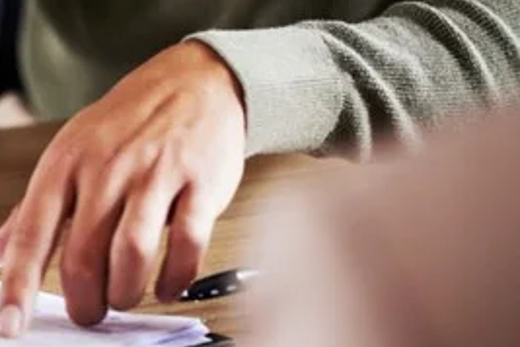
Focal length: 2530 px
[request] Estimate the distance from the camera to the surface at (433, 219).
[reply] 76.1 centimeters
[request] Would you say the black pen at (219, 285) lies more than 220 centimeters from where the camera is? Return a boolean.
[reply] false
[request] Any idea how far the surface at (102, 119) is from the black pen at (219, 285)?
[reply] 10.6 centimeters
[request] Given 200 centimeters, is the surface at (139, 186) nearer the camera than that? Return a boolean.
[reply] true
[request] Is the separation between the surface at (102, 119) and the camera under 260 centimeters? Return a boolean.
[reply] true
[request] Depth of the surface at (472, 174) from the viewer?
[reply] 76.3 centimeters
